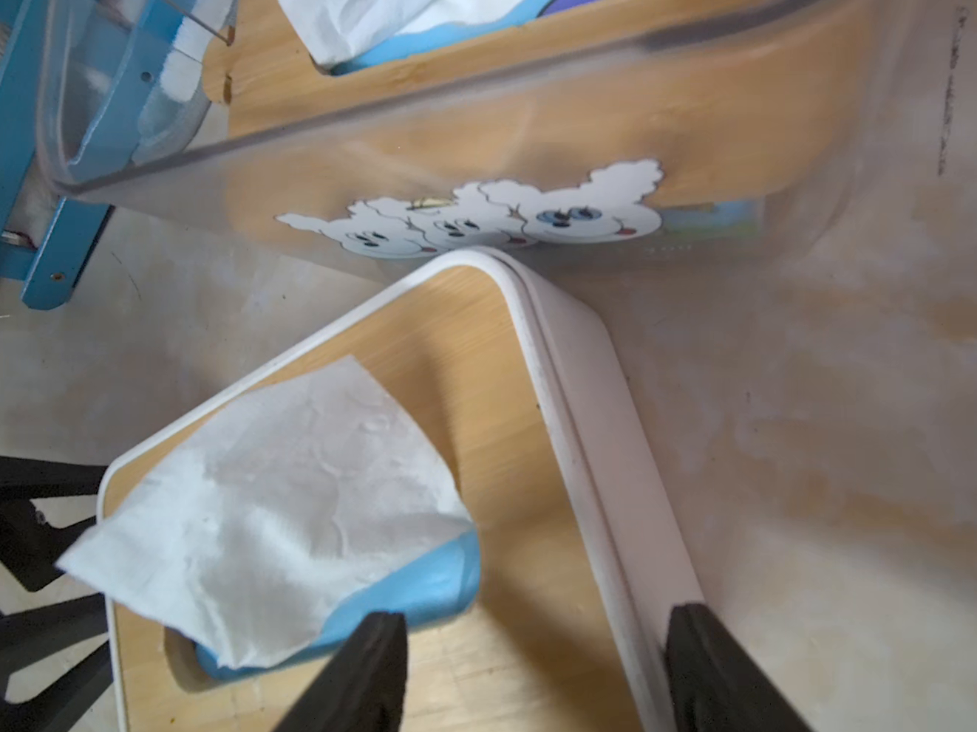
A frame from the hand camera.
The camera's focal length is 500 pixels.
Question: Operator question: is the tissue paper at (276,515) on the right of the gripper?
Answer: No

Question: how far the tissue box at (536,724) from gripper fingers
Give it in millimetres. Leave out the unit.
Answer: 17

Question: How far ahead of the fingertips is the tissue paper at (276,515), measured along the gripper's pointing direction (millimetres)? Leave out the unit.
Answer: 16

Question: Quick one: in the hand's frame, is the tissue paper at (276,515) up or down from the tool line, and how far (millimetres)? Leave out the unit. Count down as positive.
Answer: -16

